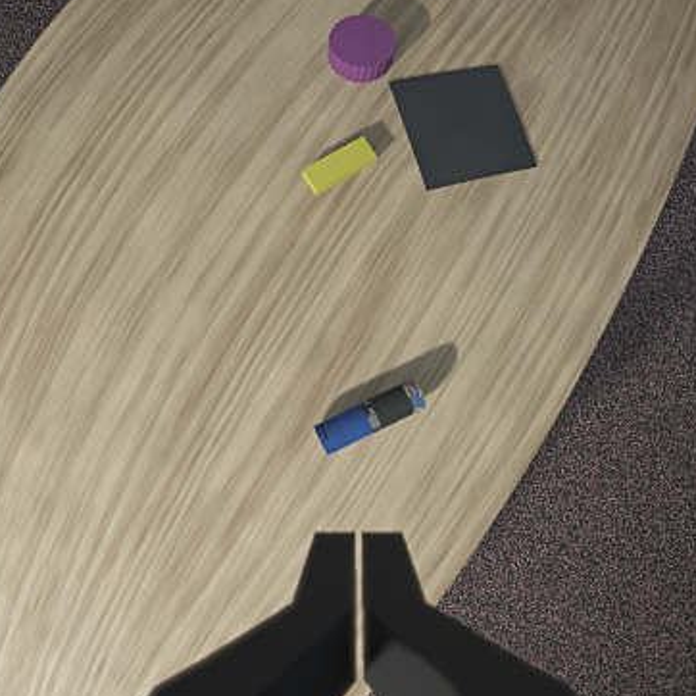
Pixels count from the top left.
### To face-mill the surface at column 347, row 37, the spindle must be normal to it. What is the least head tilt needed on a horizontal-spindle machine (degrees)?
90

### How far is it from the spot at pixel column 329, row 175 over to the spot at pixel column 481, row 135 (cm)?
11.5

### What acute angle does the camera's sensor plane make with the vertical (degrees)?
86

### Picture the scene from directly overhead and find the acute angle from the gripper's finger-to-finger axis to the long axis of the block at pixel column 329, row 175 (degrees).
33

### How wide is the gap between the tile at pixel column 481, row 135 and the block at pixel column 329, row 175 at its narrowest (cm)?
2.8

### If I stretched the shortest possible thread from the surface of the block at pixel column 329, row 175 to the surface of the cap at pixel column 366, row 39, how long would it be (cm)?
4.8

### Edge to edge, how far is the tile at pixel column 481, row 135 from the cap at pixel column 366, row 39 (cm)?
0.7

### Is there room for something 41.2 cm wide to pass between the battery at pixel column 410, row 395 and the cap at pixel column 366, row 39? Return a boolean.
false

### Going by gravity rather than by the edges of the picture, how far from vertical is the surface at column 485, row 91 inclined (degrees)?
90

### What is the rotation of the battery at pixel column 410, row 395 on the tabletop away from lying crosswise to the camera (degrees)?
25

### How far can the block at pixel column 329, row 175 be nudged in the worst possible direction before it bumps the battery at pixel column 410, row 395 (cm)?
13.5

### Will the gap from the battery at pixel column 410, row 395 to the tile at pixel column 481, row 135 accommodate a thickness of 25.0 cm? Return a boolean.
false

